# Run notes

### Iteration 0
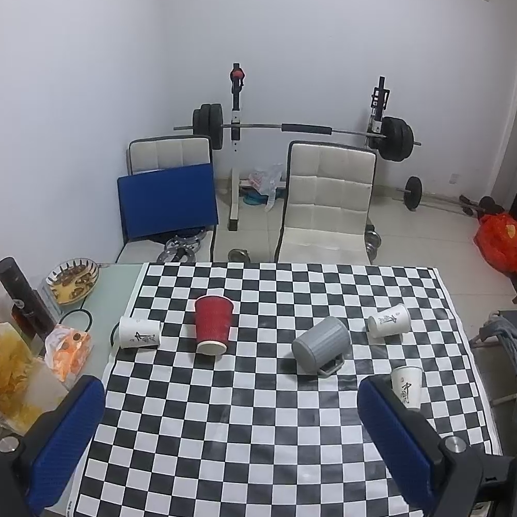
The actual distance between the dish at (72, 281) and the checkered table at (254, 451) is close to 673 mm.
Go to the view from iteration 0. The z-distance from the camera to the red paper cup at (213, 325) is 666 mm.

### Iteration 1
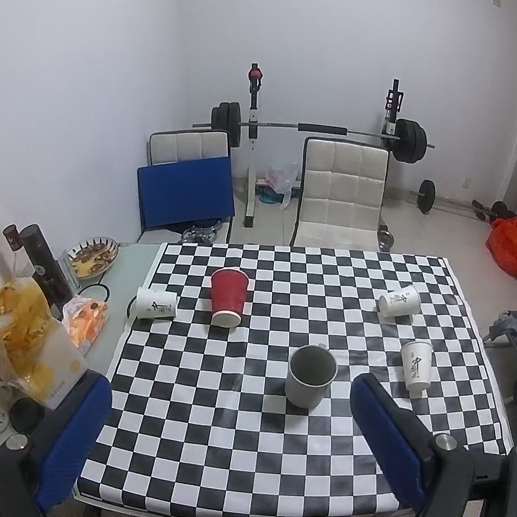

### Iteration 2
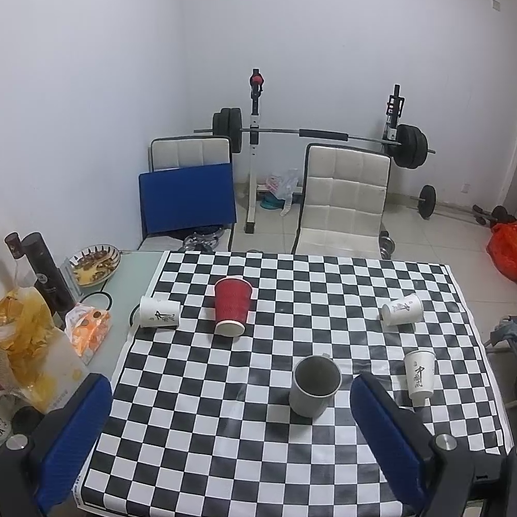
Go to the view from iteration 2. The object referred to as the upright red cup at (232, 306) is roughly 134 mm long.
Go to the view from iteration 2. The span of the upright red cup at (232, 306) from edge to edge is 79 mm.
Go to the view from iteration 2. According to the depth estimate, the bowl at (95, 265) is 886 mm from the camera.
